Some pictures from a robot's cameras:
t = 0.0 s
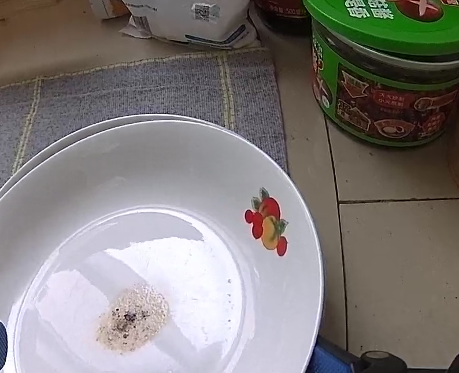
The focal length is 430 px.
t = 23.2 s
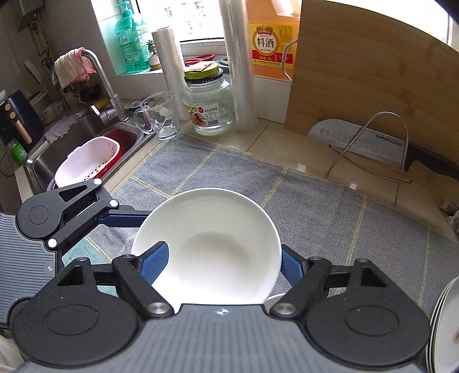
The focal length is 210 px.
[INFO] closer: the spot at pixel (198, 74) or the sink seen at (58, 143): The spot at pixel (198, 74).
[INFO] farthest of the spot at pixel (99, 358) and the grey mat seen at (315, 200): The grey mat seen at (315, 200).
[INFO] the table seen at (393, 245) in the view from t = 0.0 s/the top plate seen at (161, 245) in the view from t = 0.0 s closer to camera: The top plate.
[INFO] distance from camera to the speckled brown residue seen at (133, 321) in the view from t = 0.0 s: 164 mm.
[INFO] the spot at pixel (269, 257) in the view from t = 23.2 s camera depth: 128 mm.
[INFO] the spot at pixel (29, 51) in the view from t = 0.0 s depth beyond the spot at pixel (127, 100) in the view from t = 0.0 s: 52 mm.
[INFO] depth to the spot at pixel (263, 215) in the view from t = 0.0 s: 158 mm.
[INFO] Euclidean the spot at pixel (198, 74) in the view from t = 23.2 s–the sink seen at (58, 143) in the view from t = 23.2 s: 774 mm.
